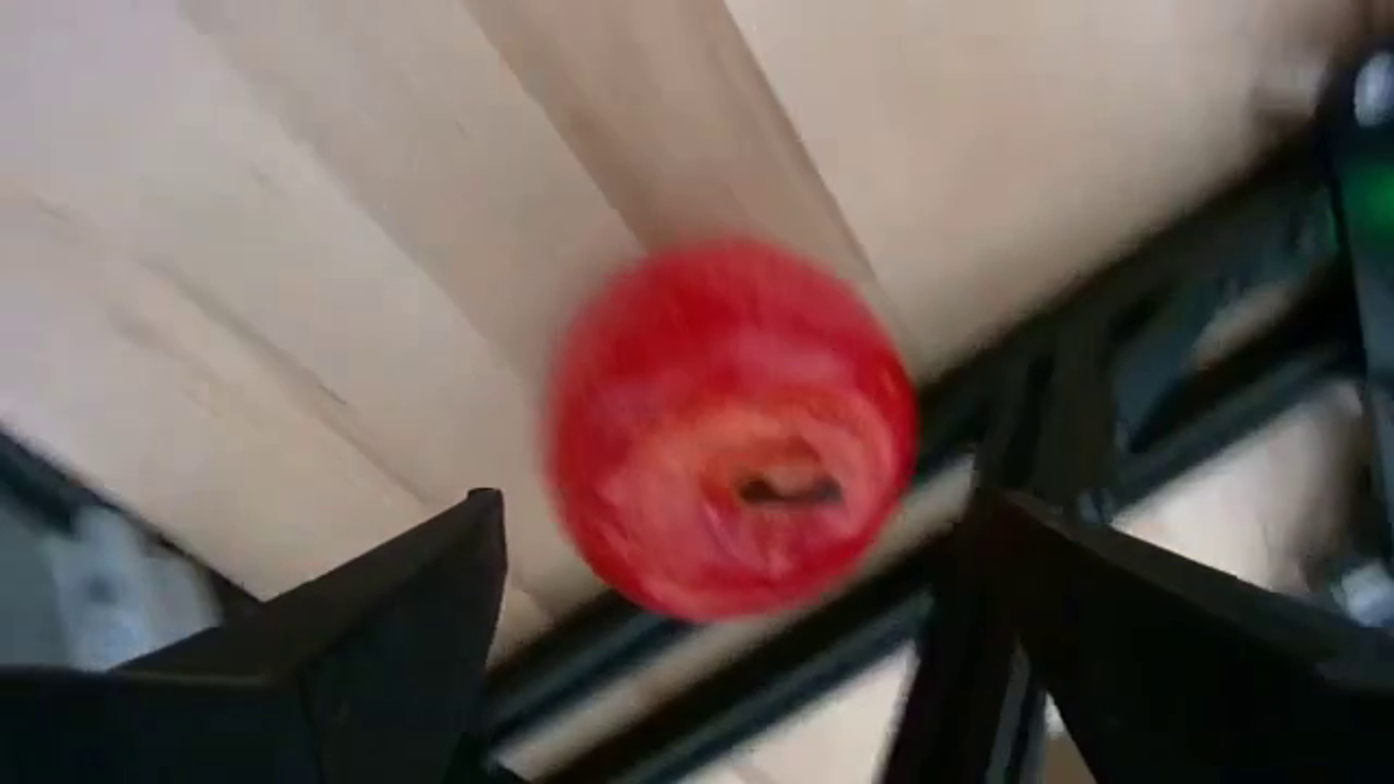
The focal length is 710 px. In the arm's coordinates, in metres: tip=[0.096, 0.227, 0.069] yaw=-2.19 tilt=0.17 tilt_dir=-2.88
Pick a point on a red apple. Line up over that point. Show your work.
Red apple: at (730, 427)
Going straight down, the gripper lands at: (731, 432)
Offset right in the image ≈ 0.000 m
Offset up in the image ≈ 0.001 m
Image right, in the arm's axes = (cos(yaw), sin(yaw)) = (cos(-2.19), sin(-2.19)) = (-0.580, -0.814)
Image up, in the arm's axes = (-sin(yaw), cos(yaw)) = (0.814, -0.580)
Move = offset right × image right + offset up × image up = 0.000 × (-0.580, -0.814) + 0.001 × (0.814, -0.580) = (0.001, -0.001) m
Target = tip + move = (0.096, 0.227) + (0.001, -0.001) = (0.097, 0.226) m
Distance to move = √(0.001² + (-0.001)²) = 0.001 m
Lined up already (within 0.02 m)? 0.001 < 0.02, so yes
